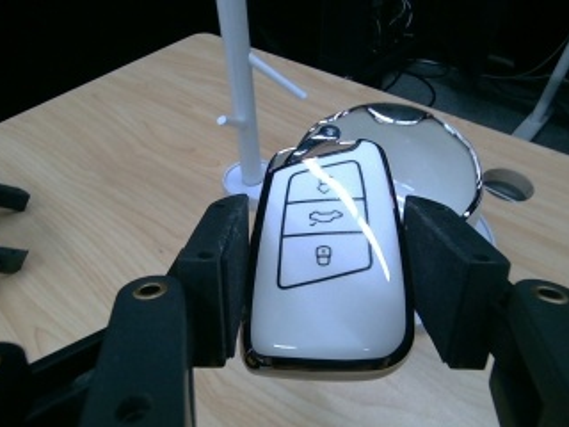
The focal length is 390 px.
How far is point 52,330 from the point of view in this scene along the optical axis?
297 millimetres

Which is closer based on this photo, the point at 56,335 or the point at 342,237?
the point at 342,237

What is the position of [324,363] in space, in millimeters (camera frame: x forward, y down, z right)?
(82, 32, 9)

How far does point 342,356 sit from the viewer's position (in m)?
0.082

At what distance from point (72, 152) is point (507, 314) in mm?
487

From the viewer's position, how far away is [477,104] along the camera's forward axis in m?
1.619

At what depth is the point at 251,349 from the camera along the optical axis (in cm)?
8.5

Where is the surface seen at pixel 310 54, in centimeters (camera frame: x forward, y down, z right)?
(155.6, -64.4, 10.6)

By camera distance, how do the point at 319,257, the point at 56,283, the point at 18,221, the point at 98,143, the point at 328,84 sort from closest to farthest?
the point at 319,257, the point at 56,283, the point at 18,221, the point at 98,143, the point at 328,84

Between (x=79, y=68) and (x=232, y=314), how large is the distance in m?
0.914

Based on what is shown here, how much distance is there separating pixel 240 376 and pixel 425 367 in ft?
0.416

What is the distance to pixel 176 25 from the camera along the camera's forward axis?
0.959 m

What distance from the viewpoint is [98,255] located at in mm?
345

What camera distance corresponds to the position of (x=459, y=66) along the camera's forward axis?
1599 mm

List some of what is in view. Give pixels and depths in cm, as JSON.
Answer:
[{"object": "glossy key fob", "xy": [328, 258], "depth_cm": 9.3}]

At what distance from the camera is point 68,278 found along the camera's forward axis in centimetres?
33.0

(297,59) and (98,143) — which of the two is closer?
(98,143)

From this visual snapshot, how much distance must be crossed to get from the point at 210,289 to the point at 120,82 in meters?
0.572
